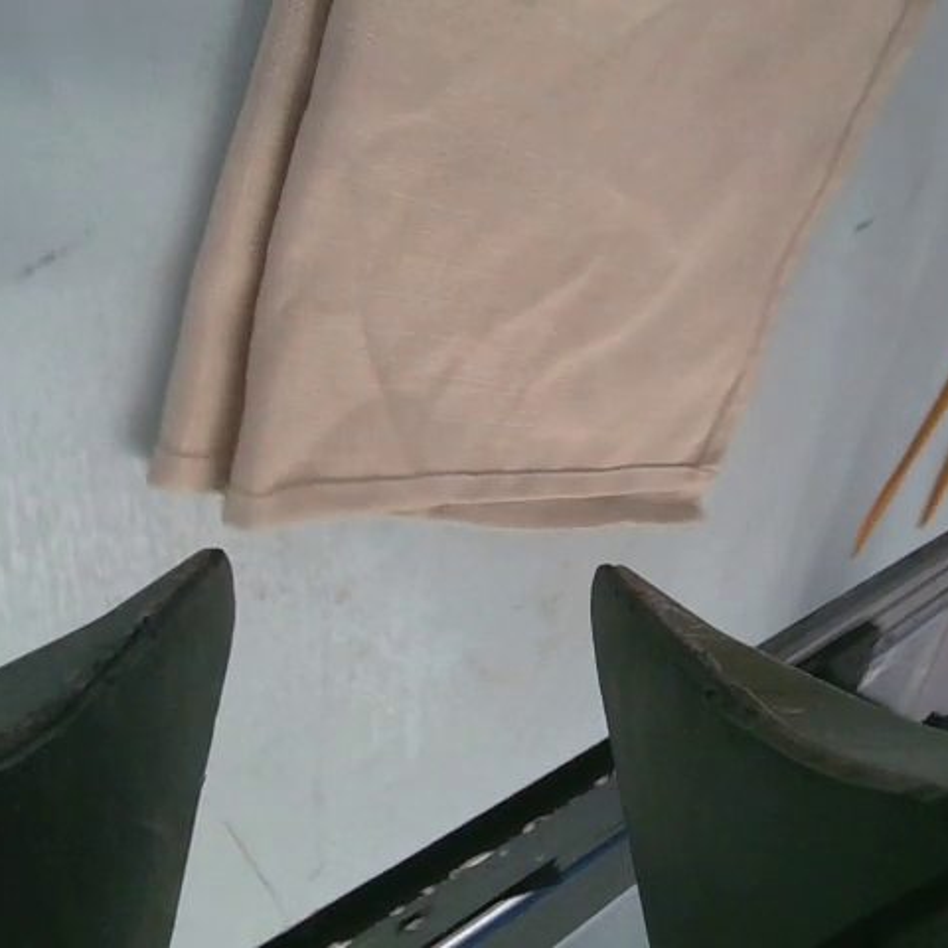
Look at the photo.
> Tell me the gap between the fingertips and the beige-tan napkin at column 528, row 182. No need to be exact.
roughly 15 cm
